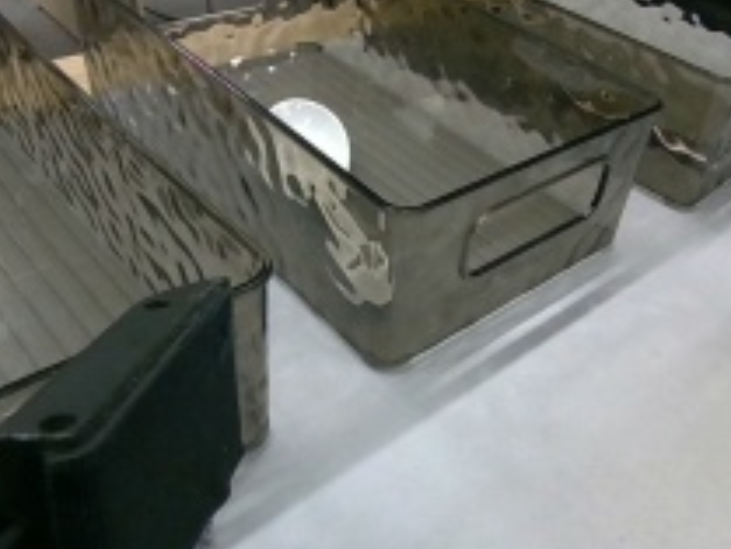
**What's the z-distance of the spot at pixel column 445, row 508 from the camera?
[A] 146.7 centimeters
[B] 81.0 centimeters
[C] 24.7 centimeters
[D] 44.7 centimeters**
C

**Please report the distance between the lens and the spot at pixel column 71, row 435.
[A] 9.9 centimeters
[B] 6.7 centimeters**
B

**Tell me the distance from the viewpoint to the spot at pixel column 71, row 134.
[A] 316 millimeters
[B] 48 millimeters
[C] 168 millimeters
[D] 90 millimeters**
A

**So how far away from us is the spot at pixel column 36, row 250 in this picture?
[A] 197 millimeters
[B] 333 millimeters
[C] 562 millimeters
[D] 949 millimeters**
B

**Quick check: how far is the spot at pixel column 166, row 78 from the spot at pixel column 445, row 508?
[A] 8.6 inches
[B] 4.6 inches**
A

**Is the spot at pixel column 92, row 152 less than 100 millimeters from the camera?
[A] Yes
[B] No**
B

